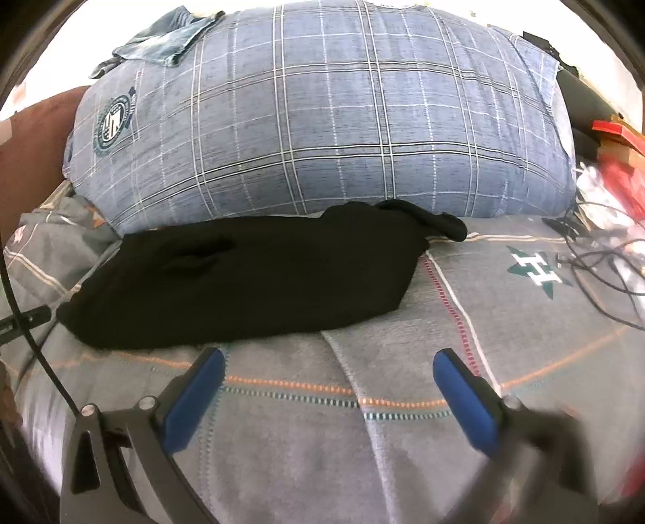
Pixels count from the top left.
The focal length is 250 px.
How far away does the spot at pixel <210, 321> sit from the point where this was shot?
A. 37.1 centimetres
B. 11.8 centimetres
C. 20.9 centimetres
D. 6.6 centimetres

C.

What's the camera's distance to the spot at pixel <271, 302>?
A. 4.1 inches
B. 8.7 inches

B.

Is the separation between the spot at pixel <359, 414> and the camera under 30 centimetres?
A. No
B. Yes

B.

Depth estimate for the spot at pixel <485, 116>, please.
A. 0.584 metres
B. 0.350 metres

B.

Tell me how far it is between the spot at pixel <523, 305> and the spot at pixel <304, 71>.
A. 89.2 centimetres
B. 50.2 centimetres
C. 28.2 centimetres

B.

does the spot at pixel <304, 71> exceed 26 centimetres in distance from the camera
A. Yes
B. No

A.

